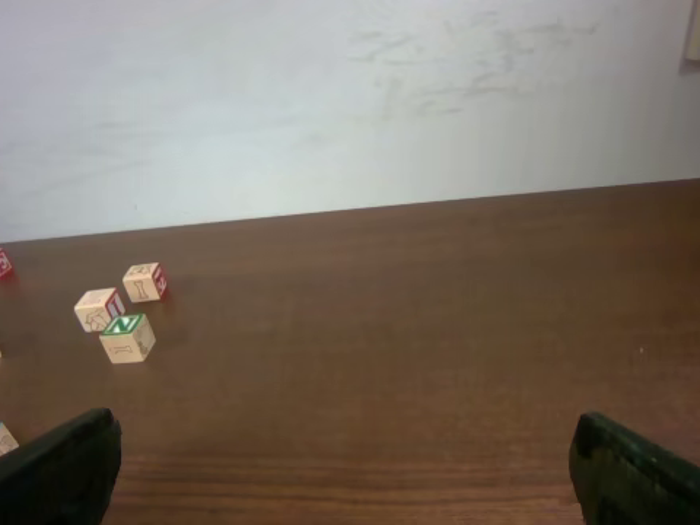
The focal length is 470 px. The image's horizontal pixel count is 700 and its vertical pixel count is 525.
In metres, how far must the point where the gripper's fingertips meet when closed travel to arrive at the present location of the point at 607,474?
0.048

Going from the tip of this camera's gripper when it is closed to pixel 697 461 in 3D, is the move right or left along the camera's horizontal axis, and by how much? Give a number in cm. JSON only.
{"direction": "right", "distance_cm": 19.6}

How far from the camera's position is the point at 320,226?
0.598m

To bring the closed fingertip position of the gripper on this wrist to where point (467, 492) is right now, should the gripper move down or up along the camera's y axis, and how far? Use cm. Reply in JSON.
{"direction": "down", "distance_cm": 9.4}

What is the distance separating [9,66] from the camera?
564mm

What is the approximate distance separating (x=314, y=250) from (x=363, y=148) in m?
0.150

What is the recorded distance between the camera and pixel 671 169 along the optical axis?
0.586 m

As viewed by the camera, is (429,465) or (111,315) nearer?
(429,465)

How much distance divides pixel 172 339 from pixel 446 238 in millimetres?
304

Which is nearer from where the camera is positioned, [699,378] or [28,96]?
[699,378]

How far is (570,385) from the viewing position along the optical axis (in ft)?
1.065

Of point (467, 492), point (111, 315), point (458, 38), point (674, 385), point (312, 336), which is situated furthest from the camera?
point (458, 38)

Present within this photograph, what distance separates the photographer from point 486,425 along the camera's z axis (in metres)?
0.304

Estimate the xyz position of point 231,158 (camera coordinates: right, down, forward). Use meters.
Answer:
(-0.153, -0.135, 0.608)

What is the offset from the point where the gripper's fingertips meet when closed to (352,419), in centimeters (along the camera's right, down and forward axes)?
(0.3, 7.2, 22.6)

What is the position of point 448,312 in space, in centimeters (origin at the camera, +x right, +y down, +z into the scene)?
(8.5, 4.3, 41.1)

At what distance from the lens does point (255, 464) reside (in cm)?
29.8

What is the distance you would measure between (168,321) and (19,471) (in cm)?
40.7

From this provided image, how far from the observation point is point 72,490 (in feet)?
0.259

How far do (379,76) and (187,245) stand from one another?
314mm

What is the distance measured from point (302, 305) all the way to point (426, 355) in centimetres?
13.4

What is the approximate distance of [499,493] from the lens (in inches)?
10.33

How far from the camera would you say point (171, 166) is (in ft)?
2.025

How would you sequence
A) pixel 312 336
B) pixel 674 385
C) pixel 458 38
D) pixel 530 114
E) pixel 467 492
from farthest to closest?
1. pixel 530 114
2. pixel 458 38
3. pixel 312 336
4. pixel 674 385
5. pixel 467 492

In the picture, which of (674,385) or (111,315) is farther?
(111,315)

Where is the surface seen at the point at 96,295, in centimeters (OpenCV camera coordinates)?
(-24.3, 3.1, 44.9)

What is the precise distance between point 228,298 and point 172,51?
30.4 cm
